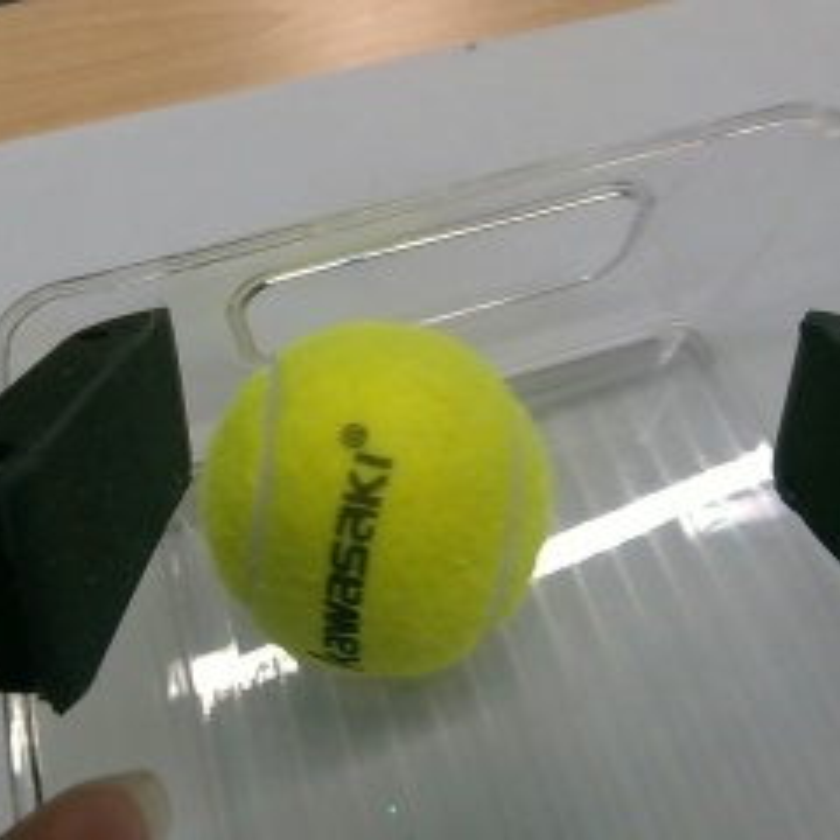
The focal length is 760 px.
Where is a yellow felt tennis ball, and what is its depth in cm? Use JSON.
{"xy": [376, 481], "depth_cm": 11.6}
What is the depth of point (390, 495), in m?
0.116
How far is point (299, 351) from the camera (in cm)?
13.3
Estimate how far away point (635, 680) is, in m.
0.163
